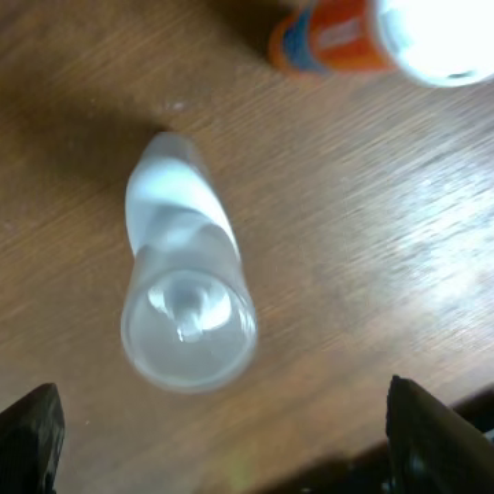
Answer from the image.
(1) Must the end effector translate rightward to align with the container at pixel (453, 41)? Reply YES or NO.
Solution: YES
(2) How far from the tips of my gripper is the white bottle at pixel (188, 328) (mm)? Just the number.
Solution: 22
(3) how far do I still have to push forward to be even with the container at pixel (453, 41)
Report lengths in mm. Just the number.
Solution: 24
